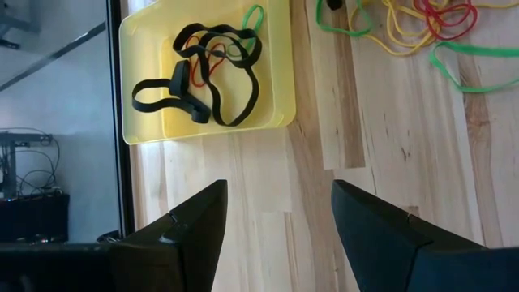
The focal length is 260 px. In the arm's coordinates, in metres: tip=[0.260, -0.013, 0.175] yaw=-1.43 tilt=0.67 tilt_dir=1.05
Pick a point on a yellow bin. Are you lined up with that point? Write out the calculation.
Yellow bin: at (150, 28)
Going straight down, the gripper lands at: (370, 172)
Gap right in the image ≈ -0.308 m
Gap up in the image ≈ 0.219 m
Image right, in the arm's axes = (cos(yaw), sin(yaw)) = (cos(-1.43), sin(-1.43)) = (0.140, -0.990)
Image up, in the arm's axes = (-sin(yaw), cos(yaw)) = (0.990, 0.140)
Move = gap right * image right + gap up * image up = -0.308 * (0.140, -0.990) + 0.219 * (0.990, 0.140) = (0.174, 0.336) m
Target = tip + move = (0.260, -0.013) + (0.174, 0.336) = (0.434, 0.323) m
Distance to move = sqrt(0.174^2 + 0.336^2) = 0.378 m
Lined up (within 0.02 m)? 0.378 >= 0.02, so no
